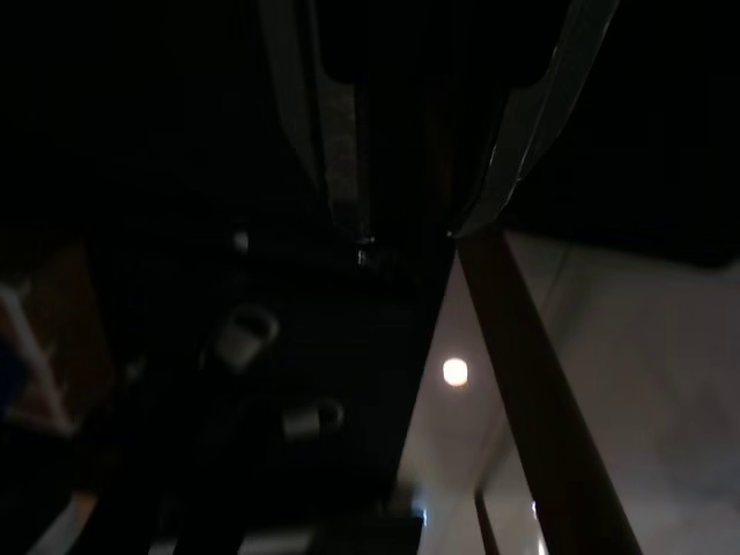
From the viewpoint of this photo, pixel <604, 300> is 918mm away.
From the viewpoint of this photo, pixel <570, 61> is 67mm away.
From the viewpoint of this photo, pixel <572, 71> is 68mm away.
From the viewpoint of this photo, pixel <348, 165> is 84mm away.
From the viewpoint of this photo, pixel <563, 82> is 69mm away.
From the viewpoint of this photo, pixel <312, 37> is 68mm away.
